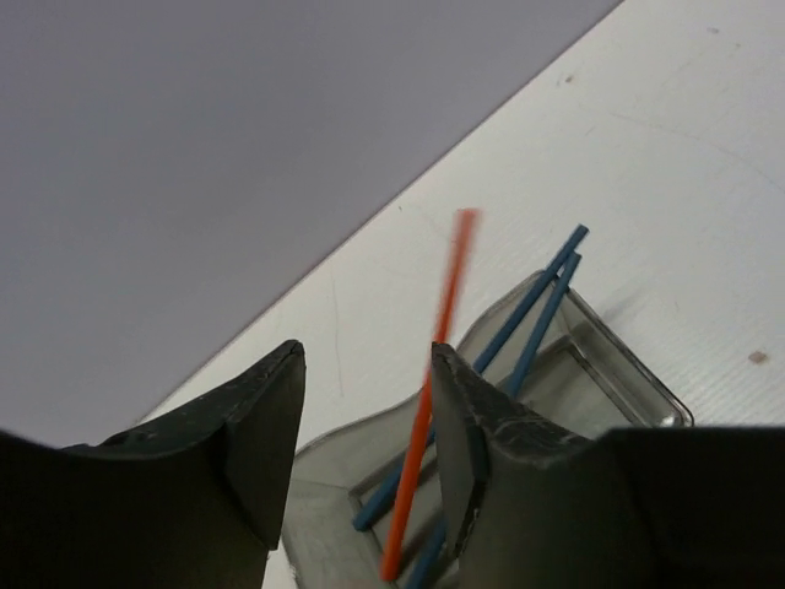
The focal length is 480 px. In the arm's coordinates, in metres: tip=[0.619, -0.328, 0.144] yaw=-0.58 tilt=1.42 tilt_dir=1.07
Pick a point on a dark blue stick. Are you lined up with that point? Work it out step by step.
Dark blue stick: at (380, 502)
Spot straight below the gripper: (483, 438)
Offset right in the picture ~ -0.054 m
Offset up in the picture ~ -0.029 m
Picture right, in the arm's axes = (cos(yaw), sin(yaw)) = (cos(-0.58), sin(-0.58)) = (0.836, -0.548)
Picture up, in the arm's axes = (-sin(yaw), cos(yaw)) = (0.548, 0.836)
Move = offset right * picture right + offset up * picture up = -0.054 * (0.836, -0.548) + (-0.029) * (0.548, 0.836) = (-0.061, 0.005) m
Target = tip + move = (0.619, -0.328) + (-0.061, 0.005) = (0.558, -0.323) m
Distance to move = sqrt((-0.061)**2 + 0.005**2) = 0.061 m
Lined up (within 0.02 m)? 0.061 >= 0.02, so no
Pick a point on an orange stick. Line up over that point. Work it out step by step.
Orange stick: at (467, 217)
Spot straight below the gripper: (483, 438)
Offset right in the picture ~ 0.006 m (as if seen from straight overhead; perspective puts the point's pixel left of the landing spot)
Offset up in the picture ~ 0.135 m
Picture right, in the arm's axes = (cos(yaw), sin(yaw)) = (cos(-0.58), sin(-0.58)) = (0.836, -0.548)
Picture up, in the arm's axes = (-sin(yaw), cos(yaw)) = (0.548, 0.836)
Move = offset right * picture right + offset up * picture up = 0.006 * (0.836, -0.548) + 0.135 * (0.548, 0.836) = (0.079, 0.110) m
Target = tip + move = (0.619, -0.328) + (0.079, 0.110) = (0.698, -0.218) m
Distance to move = sqrt(0.079**2 + 0.110**2) = 0.135 m
Lined up already (within 0.02 m)? 0.135 >= 0.02, so no
